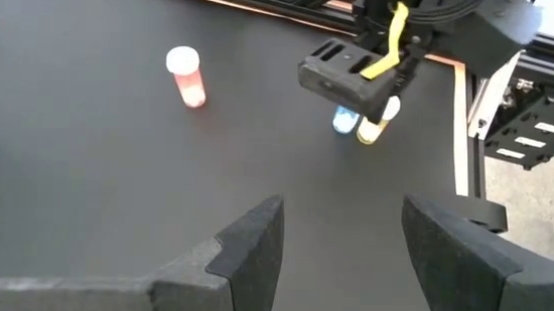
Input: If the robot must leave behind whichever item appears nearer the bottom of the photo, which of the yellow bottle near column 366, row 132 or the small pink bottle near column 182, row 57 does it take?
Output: The small pink bottle
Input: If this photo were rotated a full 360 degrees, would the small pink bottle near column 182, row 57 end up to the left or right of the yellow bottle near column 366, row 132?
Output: Left
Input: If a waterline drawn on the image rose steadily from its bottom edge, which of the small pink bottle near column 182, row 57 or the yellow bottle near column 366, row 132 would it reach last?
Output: The small pink bottle
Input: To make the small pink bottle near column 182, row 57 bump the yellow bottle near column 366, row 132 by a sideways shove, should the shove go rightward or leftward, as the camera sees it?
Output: Rightward
